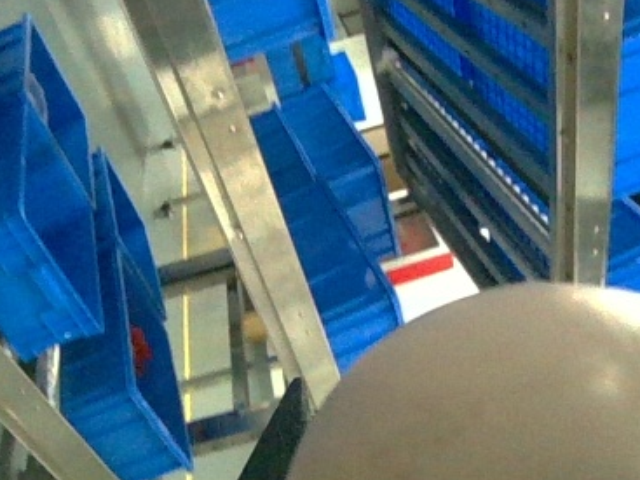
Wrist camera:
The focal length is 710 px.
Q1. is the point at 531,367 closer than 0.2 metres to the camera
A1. yes

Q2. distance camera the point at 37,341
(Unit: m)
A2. 1.308

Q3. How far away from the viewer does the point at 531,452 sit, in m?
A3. 0.073

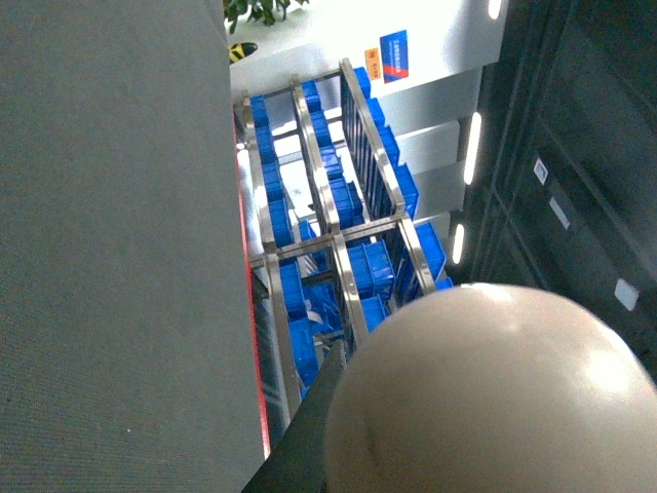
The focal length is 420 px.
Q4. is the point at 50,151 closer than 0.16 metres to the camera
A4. no

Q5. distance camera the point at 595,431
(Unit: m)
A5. 0.064

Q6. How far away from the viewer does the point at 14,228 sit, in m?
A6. 0.269

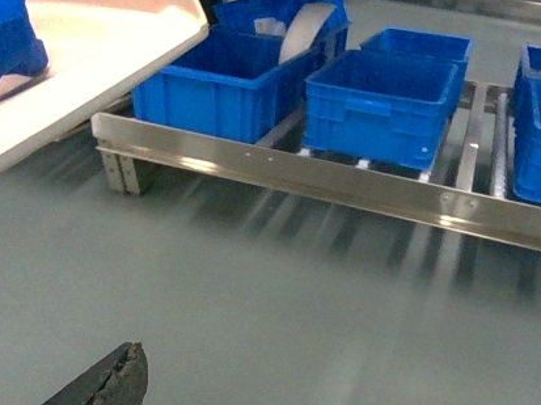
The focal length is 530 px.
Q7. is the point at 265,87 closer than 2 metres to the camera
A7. yes

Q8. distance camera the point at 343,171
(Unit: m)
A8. 1.186

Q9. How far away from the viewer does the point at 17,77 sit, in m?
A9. 0.228

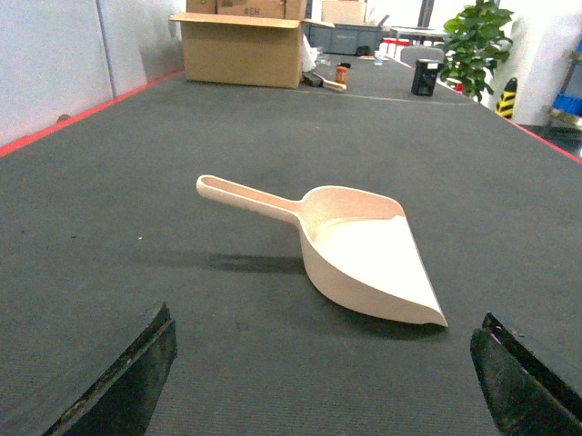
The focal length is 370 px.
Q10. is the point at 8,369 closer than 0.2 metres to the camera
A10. no

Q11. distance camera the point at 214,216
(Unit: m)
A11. 0.548

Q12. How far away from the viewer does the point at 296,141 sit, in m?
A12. 0.898

